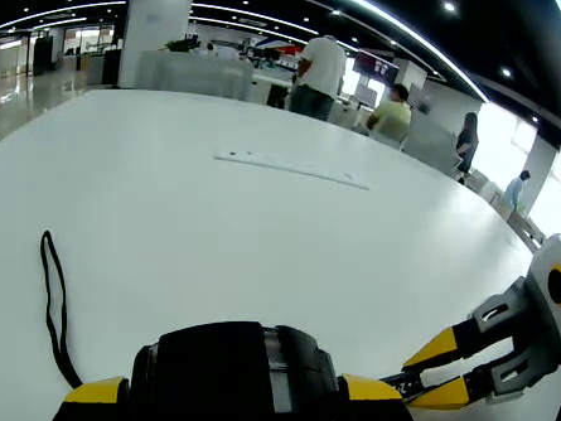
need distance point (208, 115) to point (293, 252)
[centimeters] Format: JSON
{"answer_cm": 44.5}
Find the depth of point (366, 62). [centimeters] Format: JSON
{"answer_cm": 506.6}
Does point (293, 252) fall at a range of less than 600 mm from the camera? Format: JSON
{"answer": true}
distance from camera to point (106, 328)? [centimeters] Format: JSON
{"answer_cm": 13.3}
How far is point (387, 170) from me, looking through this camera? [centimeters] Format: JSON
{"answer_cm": 59.7}
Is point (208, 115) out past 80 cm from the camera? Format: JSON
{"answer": false}
